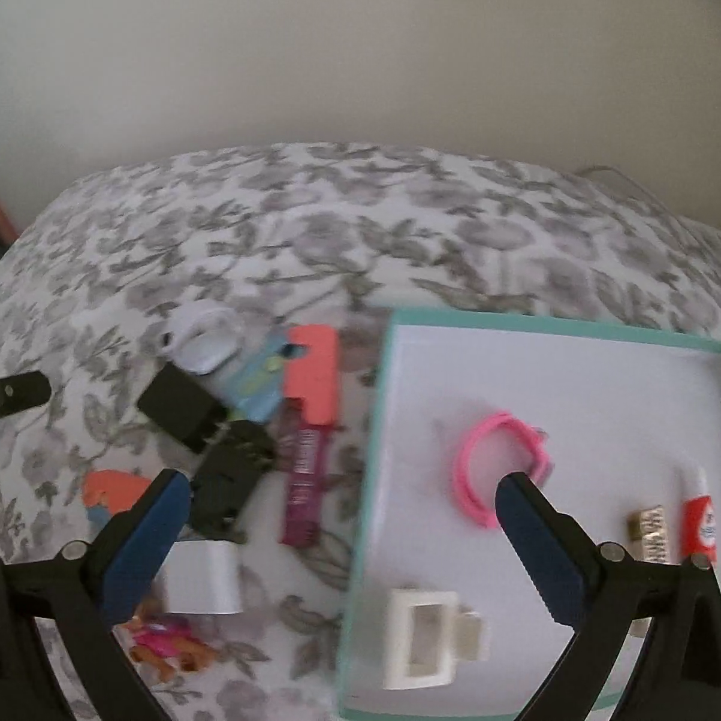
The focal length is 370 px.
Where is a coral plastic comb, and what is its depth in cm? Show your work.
Location: (313, 374)
Edges: (284, 374), (339, 376)
Size in pixels = √((339 − 284)² + (376 − 374)²) = 55 px
Actual size ≈ 3.4 cm
Depth = focal length × actual size ÷ size in pixels = 370 × 3.4 ÷ 55 = 22.9 cm
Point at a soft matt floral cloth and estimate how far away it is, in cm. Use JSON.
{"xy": [394, 224], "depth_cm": 31.3}
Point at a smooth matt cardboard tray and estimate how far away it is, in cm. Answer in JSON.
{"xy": [561, 326], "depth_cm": 20.5}
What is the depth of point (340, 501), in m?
0.199
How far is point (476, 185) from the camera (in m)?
0.333
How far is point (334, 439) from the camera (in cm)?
21.9
